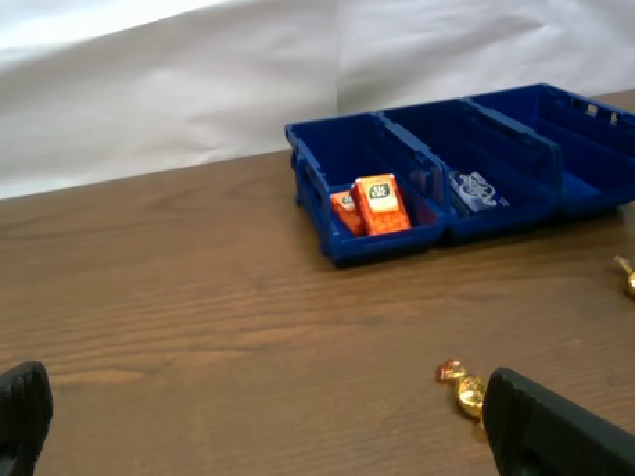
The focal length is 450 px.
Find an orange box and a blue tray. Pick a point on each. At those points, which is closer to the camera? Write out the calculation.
Orange box: at (376, 196), depth ≈ 39.5 cm
Blue tray: at (592, 171), depth ≈ 44.1 cm
Comparison: 39.5 < 44.1
Closer to the camera: orange box
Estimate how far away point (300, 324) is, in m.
0.34
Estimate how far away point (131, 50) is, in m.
0.53
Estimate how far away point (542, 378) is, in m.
0.28
